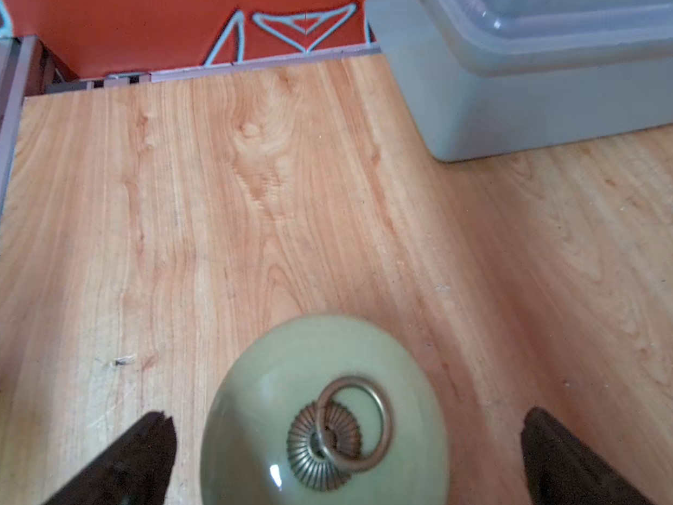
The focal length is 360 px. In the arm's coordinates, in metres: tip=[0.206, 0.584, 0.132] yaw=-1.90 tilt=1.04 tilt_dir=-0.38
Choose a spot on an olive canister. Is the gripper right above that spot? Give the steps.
Olive canister: at (251, 413)
Spot straight below the gripper: (343, 434)
Error right in the picture: about -0.028 m
Error up in the picture: about 0.005 m
Picture right, in the arm's axes = (cos(yaw), sin(yaw)) = (cos(-1.90), sin(-1.90)) = (-0.323, -0.946)
Picture up, in the arm's axes = (-sin(yaw), cos(yaw)) = (0.946, -0.323)
Move = error right * picture right + error up * picture up = -0.028 * (-0.323, -0.946) + 0.005 * (0.946, -0.323) = (0.014, 0.025) m
New position = tip + move = (0.206, 0.584) + (0.014, 0.025) = (0.220, 0.609) m
Length of the move = sqrt(0.014^2 + 0.025^2) = 0.029 m
Lined up (within 0.02 m)? 0.029 >= 0.02, so no
